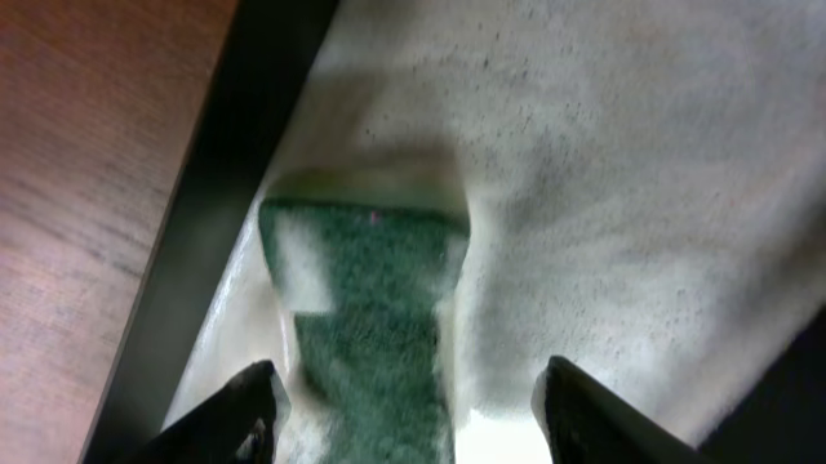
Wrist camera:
**How far must I translate sideways so my jaws align with the green sponge at pixel [368, 342]? Roughly is fine.**
1 cm to the left.

